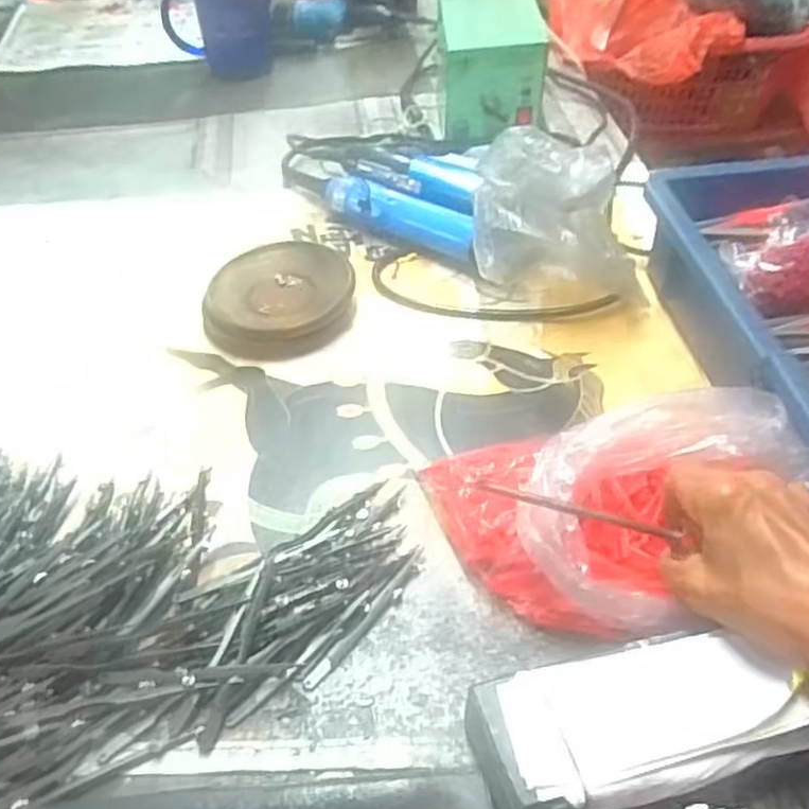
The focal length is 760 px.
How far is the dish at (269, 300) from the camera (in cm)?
60.3
